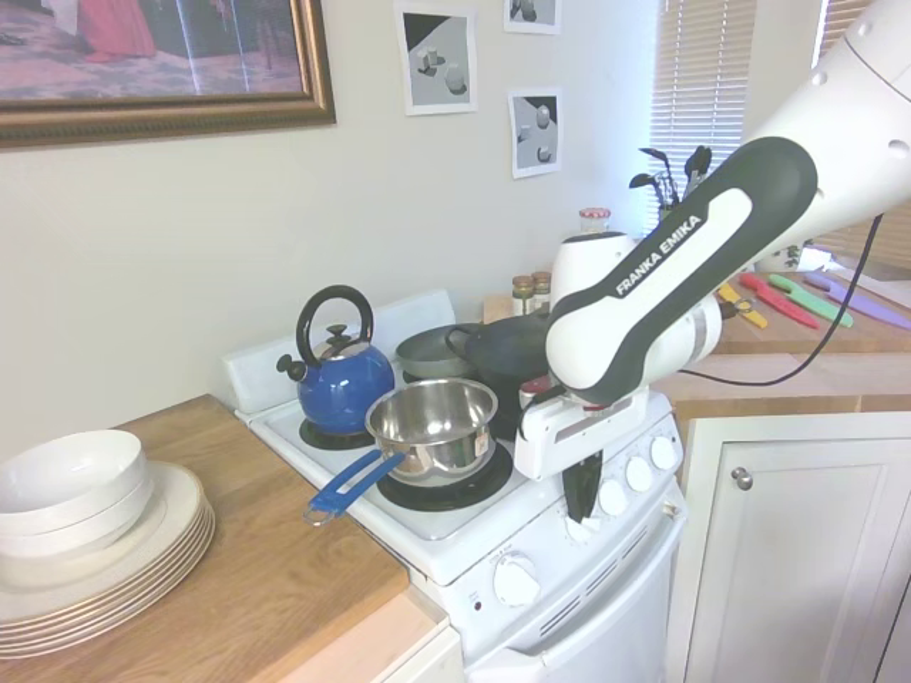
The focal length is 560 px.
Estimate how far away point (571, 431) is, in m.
0.617
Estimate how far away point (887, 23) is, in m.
0.315
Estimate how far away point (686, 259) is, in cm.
39.3
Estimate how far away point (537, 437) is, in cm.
58.2
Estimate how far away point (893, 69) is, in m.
0.313
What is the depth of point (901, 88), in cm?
32.4
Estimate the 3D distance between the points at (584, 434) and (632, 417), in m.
0.090
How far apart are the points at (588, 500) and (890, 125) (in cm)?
48.7
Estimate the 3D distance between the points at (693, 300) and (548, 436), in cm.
24.0
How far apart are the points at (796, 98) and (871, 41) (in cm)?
4.7
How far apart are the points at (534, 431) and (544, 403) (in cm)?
3.4
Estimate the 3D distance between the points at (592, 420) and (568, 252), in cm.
19.8
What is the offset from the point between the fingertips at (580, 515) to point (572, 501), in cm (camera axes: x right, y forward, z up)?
-1.2, -1.6, 2.2
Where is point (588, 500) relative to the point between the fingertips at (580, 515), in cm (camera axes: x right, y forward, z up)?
0.7, -1.7, 2.4
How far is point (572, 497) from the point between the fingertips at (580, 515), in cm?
3.7
